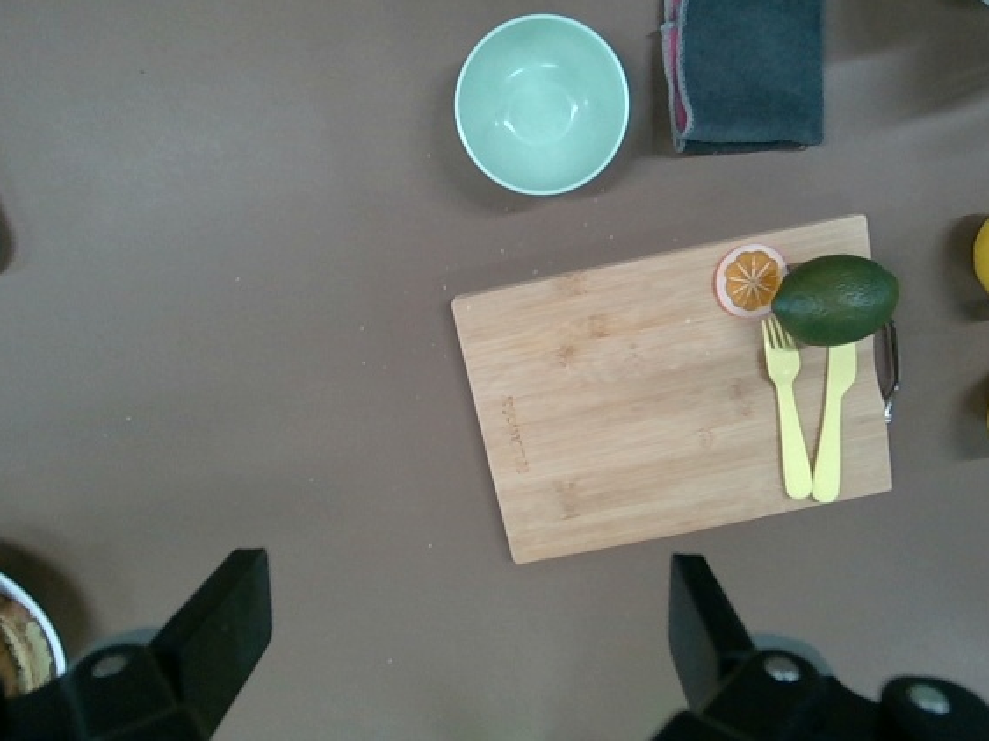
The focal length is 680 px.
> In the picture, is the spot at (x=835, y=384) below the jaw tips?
No
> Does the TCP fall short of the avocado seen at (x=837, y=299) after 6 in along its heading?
Yes
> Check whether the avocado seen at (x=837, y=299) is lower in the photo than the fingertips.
No
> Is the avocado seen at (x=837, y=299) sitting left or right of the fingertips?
right
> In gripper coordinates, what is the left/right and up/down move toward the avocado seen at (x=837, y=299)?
Right: 9.3 in, up: 1.5 in
